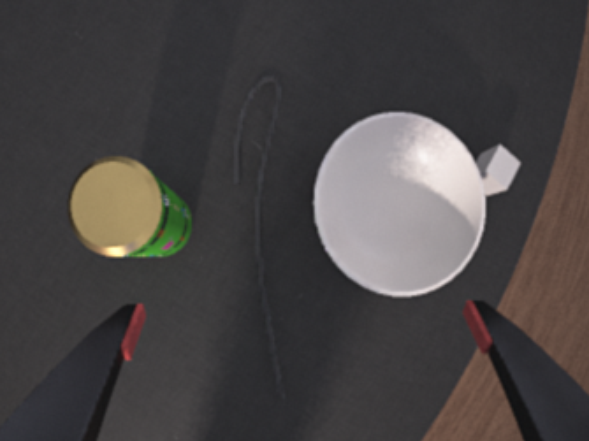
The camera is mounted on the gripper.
Less than 10 in from the camera: is that where the can located at (127, 211) is?
yes

Calculate the distance from the can located at (127, 211) to the bowl located at (399, 204). No need to be exact.
Approximately 9 in.

Depth estimate for the spot at (276, 338), please. No need to be exact.
I'd estimate 13 in.

Of the two, the spot at (211, 385) and the spot at (517, 23), which is closest to the camera?
The spot at (211, 385), by the look of it.

In this picture, how far from the camera is the spot at (245, 146)? No need to be exact.
The depth is 14 in.

